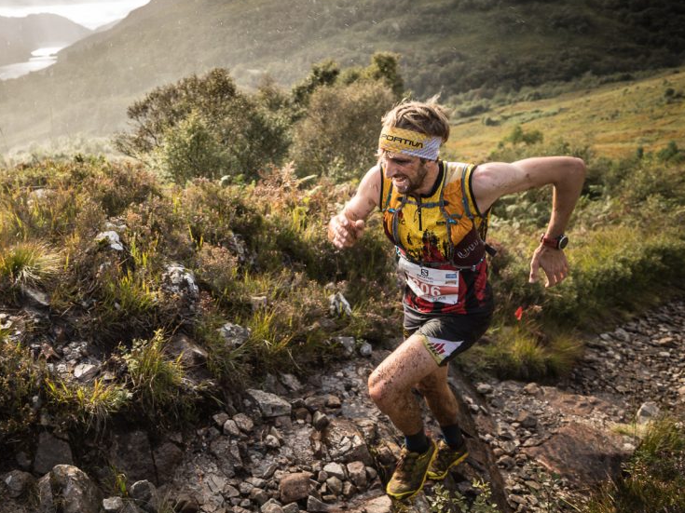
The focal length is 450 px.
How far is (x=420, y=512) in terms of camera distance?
3.20 metres

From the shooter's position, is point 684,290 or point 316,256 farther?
point 684,290

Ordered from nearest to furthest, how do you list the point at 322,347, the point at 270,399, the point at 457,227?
the point at 457,227 < the point at 270,399 < the point at 322,347

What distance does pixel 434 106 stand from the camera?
3243 millimetres

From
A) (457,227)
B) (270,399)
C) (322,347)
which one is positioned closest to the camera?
(457,227)

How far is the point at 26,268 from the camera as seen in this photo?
373 centimetres

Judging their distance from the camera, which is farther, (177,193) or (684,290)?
(684,290)

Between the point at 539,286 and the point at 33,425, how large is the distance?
741 centimetres

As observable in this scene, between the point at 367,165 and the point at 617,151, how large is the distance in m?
21.8

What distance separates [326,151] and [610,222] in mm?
18738

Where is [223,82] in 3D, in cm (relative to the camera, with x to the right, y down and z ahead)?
(-614, -894, 2278)

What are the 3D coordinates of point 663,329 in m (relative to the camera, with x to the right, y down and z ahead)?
(5.90, 1.33, 8.71)

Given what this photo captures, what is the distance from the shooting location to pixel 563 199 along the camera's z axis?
11.1 ft

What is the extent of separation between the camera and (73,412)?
9.70 ft

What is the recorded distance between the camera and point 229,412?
3611 mm

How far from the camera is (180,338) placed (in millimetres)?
3832

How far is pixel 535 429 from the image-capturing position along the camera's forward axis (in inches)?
192

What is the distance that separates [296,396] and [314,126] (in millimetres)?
28335

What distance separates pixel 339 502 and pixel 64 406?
201cm

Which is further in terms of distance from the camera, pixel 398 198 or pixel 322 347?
pixel 322 347

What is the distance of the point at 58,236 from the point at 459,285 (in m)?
3.90

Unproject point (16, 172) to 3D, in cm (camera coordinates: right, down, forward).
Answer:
(-448, -115, 599)

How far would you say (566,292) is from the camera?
27.2ft
